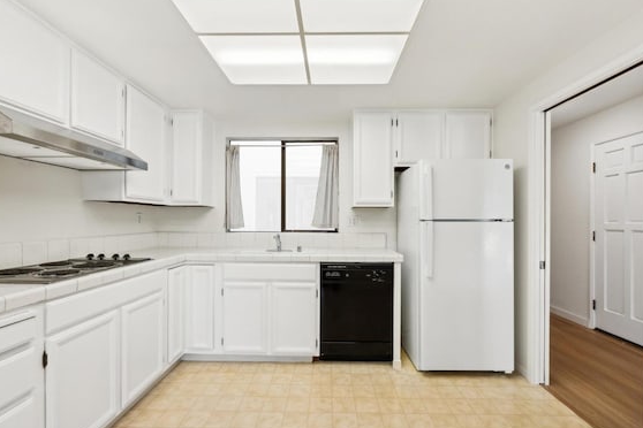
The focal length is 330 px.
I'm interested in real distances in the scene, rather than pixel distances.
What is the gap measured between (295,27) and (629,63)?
5.93ft

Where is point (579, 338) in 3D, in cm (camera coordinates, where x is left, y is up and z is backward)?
(-266, -130, -341)

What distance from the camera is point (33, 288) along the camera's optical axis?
137 centimetres

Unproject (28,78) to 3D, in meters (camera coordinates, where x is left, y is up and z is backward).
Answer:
(1.48, 0.68, -1.65)

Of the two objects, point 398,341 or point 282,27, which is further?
point 398,341

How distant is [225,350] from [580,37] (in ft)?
10.9

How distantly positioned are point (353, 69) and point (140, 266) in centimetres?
199

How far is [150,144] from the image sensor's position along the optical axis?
2.79 meters

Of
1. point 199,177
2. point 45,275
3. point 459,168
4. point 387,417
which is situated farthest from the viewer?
point 199,177

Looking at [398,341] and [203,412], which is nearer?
[203,412]

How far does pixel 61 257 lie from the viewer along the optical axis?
7.32 feet

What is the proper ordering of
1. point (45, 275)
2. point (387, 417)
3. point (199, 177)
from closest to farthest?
point (45, 275) < point (387, 417) < point (199, 177)

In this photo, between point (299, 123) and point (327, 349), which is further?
point (299, 123)

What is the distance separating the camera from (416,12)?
1.73 metres

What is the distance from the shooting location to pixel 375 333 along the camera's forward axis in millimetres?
2782

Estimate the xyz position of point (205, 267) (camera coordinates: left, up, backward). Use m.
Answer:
(1.01, -0.47, -2.85)

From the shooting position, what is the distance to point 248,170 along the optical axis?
11.9ft

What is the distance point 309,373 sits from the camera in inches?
105

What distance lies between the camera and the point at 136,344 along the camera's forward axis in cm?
209

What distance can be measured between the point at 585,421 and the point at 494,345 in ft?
2.16

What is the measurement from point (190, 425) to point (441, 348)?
186 cm

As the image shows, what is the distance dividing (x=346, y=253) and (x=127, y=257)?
1722 millimetres

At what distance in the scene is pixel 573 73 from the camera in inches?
85.3
